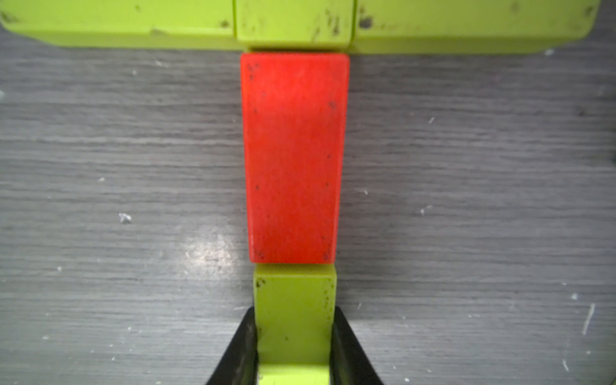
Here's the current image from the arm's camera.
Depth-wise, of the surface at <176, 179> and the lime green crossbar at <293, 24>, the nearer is the lime green crossbar at <293, 24>.
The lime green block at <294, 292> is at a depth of 7.1cm.
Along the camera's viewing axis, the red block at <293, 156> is 6.1cm out.
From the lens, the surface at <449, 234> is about 8.3cm away.
